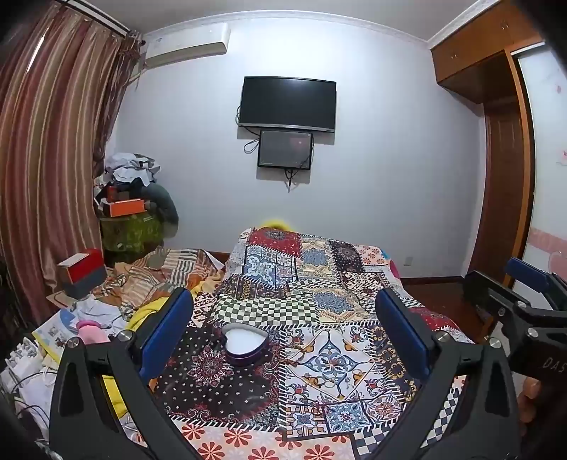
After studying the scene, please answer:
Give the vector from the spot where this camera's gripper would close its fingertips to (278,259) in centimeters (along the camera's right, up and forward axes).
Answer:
(-2.5, -9.7, 76.2)

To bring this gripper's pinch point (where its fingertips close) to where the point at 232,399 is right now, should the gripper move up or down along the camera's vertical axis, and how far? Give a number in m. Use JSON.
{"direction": "down", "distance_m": 0.239}

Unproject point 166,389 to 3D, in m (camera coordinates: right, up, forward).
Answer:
(-0.218, -0.299, 0.276)

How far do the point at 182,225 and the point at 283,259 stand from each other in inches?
49.15

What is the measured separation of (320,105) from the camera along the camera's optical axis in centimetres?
144.6

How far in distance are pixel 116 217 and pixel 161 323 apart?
1.694 meters

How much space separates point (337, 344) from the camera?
1.339 feet

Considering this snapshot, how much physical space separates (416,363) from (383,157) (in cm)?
181.7

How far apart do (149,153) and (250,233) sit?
4.531ft

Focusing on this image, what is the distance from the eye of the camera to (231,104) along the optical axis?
1517mm

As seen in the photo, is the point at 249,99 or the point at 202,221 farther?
the point at 202,221

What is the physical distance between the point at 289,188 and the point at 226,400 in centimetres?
154.2

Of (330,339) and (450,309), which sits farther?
(450,309)

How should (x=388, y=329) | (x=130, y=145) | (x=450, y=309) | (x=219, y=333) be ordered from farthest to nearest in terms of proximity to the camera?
(x=130, y=145)
(x=450, y=309)
(x=219, y=333)
(x=388, y=329)

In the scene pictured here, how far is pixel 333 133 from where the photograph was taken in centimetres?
155.7

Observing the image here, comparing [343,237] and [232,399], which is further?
[343,237]

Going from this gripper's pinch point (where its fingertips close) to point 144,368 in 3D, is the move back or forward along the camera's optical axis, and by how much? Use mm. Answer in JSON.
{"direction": "back", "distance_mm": 77}

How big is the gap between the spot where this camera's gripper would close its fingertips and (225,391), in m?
0.296

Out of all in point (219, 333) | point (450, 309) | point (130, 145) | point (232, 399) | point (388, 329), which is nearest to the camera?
point (388, 329)

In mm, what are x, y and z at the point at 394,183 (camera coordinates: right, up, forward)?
(923, 370, 1635)

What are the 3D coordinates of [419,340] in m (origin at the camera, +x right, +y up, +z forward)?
(0.052, -0.044, 0.064)

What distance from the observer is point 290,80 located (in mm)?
1399

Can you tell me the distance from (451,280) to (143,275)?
107.35 inches

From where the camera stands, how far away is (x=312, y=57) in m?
1.388

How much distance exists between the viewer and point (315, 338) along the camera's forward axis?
42.3 cm

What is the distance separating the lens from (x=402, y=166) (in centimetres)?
159.6

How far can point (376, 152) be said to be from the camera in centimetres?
157.9
